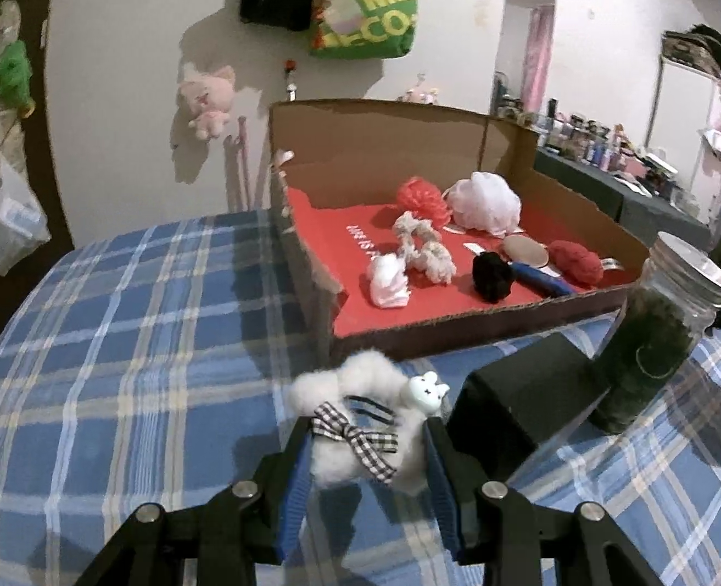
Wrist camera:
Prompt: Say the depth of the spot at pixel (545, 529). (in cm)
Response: roughly 5.6 cm

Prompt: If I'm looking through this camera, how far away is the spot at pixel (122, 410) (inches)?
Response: roughly 6.3 in

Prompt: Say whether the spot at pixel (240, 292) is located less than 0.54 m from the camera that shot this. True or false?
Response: true

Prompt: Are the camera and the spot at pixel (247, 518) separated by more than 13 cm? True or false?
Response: false

